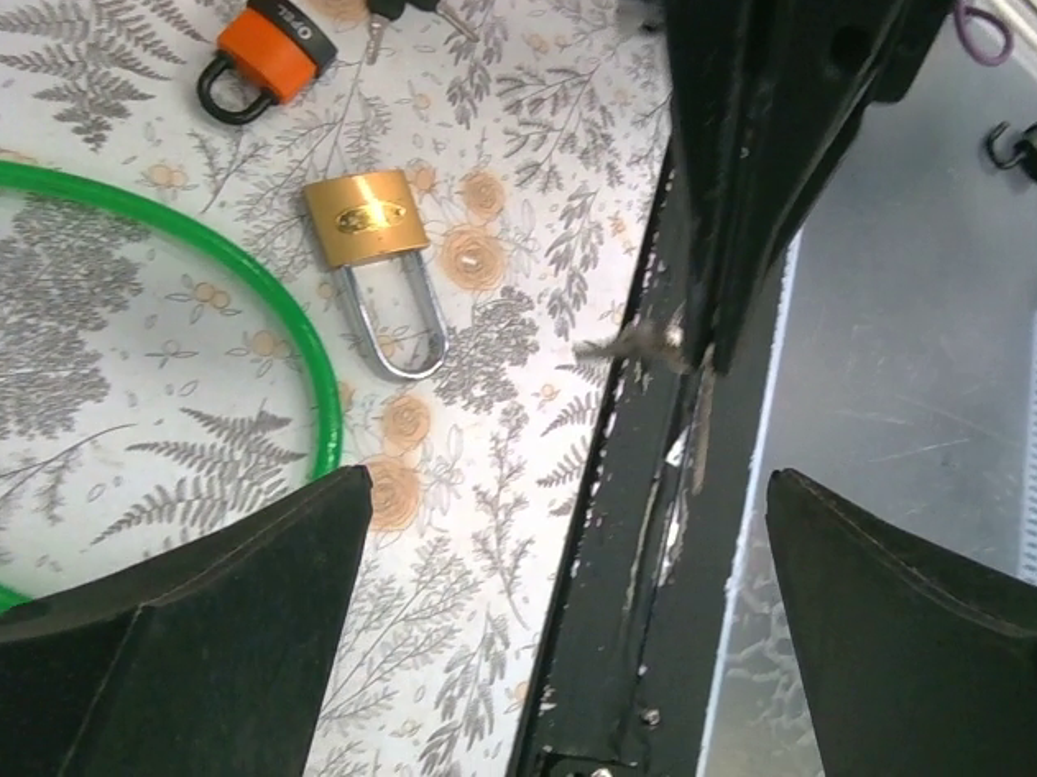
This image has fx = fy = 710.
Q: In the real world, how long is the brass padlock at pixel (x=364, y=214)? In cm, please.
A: In the real world, the longest dimension of the brass padlock at pixel (x=364, y=214) is about 11.3cm.
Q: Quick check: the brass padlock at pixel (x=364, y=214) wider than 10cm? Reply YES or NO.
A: NO
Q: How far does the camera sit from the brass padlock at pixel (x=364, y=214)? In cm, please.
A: The depth at the brass padlock at pixel (x=364, y=214) is 37.5cm.
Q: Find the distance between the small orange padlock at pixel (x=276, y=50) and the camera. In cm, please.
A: The small orange padlock at pixel (x=276, y=50) sits 35.9cm from the camera.
